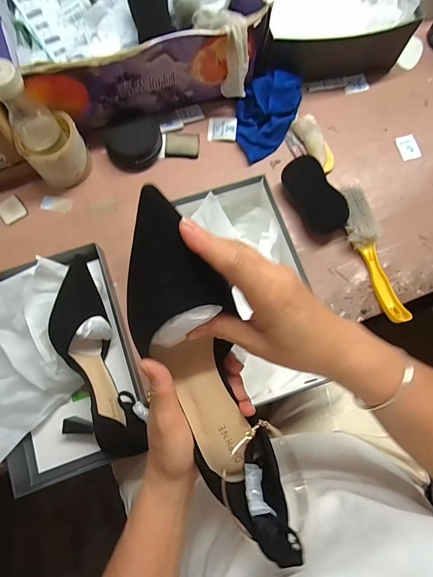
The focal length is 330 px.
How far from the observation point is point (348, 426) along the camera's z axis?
0.46m

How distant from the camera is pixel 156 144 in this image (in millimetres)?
553

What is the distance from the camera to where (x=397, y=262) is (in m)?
0.54

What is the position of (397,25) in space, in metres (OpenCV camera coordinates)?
(0.288, -0.420, 0.521)

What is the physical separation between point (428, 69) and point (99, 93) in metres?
0.59

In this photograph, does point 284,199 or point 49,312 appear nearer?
point 49,312

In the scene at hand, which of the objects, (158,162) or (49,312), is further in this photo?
(158,162)

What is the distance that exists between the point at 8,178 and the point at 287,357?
0.54 m

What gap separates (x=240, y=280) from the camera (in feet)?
0.72

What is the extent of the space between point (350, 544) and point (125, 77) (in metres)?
0.60

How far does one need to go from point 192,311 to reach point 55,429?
1.189 ft

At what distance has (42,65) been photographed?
16.95 inches

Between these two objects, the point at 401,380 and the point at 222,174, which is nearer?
the point at 401,380

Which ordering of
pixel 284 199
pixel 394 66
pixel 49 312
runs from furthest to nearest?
pixel 394 66
pixel 284 199
pixel 49 312

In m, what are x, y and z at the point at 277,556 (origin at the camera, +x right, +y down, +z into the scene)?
(0.042, 0.186, 0.227)

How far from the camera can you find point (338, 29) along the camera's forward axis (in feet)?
1.99

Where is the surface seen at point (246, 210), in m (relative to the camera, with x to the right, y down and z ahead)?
(0.047, -0.124, 0.517)

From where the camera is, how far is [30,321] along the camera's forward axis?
414 mm

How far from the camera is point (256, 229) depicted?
20.51 inches

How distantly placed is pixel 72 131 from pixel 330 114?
44.2 centimetres

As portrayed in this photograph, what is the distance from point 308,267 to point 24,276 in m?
0.41

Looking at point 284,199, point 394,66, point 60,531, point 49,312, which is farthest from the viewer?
point 60,531

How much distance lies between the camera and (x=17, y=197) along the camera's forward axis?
0.54 m
